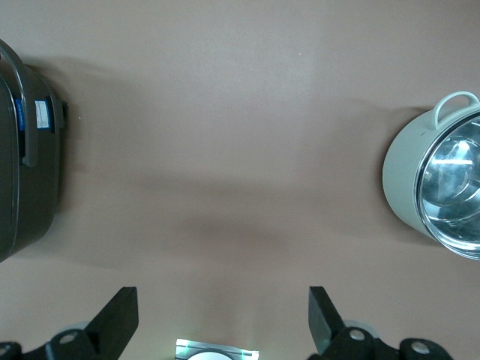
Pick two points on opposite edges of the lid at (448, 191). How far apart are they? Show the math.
Actual size ≈ 19.1 cm
Edge pixels: (448, 130), (448, 247)
Size in the image = 247 - 130 = 117 px
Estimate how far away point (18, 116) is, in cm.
42.9
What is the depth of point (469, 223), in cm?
54.7
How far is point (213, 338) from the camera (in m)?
0.670
